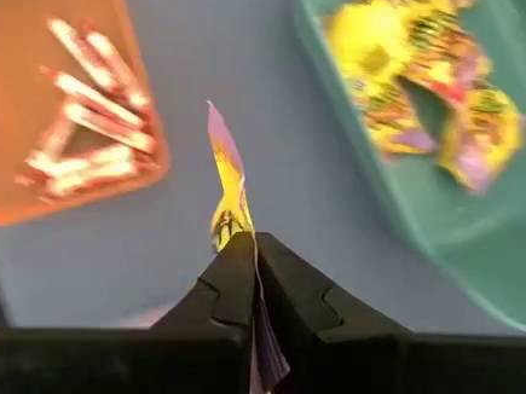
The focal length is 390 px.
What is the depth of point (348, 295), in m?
0.07
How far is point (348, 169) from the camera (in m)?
0.30
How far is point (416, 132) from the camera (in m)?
0.28
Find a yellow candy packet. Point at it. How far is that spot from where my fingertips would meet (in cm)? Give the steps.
Where the fingertips would meet: pixel (258, 244), depth ≈ 10.9 cm
Yellow candy packet: pixel (484, 138), depth ≈ 27.0 cm
Ahead = object depth - fingertip depth = 27.0 - 10.9 = 16.1 cm
Right of the fingertips ≈ 17.3 cm
Down from the fingertips ≈ -4.6 cm
Distance = √(ahead² + right² + down²) = √(16.1² + 17.3² + (-4.6)²) = 24.1 cm
